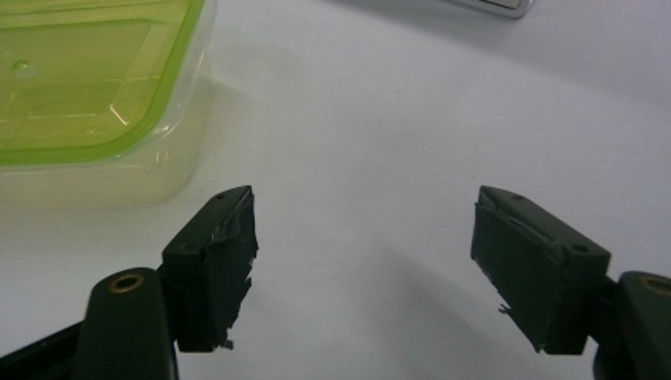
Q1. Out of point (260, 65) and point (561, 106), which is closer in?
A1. point (561, 106)

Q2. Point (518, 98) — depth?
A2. ~0.186 m

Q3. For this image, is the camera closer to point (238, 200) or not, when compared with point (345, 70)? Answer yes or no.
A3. yes

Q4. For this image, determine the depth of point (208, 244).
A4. ~0.068 m

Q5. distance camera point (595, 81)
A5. ~0.190 m

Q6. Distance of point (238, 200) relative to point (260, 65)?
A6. ~0.153 m

